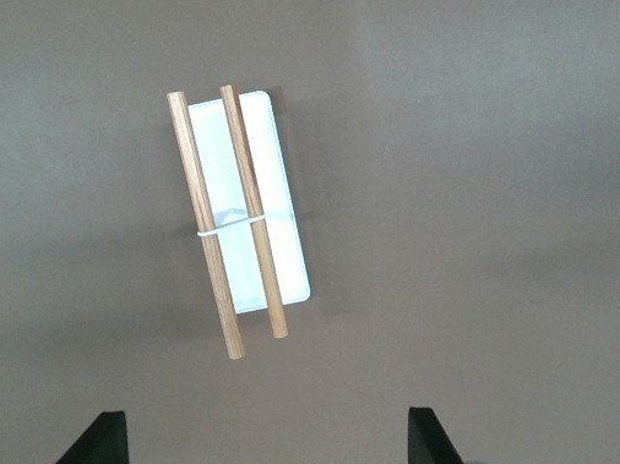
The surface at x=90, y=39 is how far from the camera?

roughly 49.9 cm

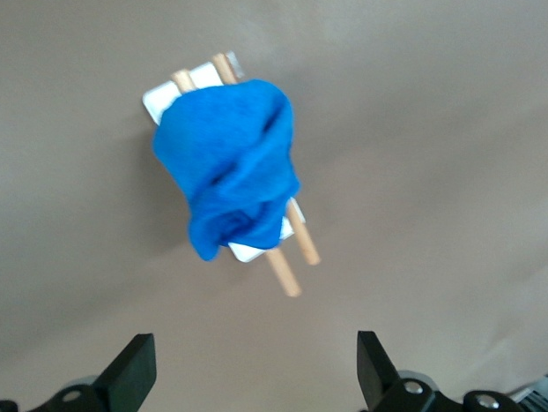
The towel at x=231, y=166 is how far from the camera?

roughly 25.6 cm

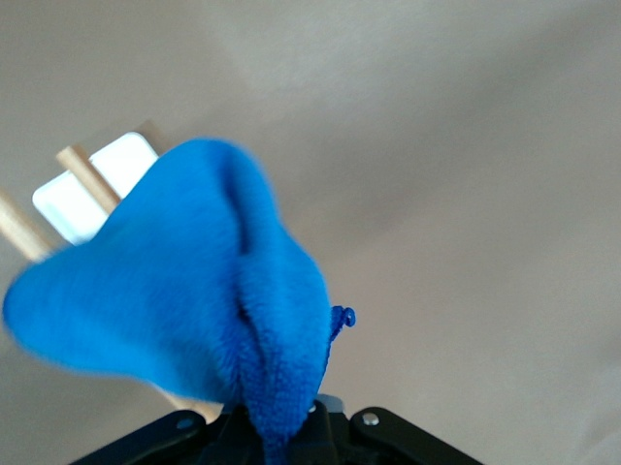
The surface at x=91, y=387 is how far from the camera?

roughly 36.4 cm

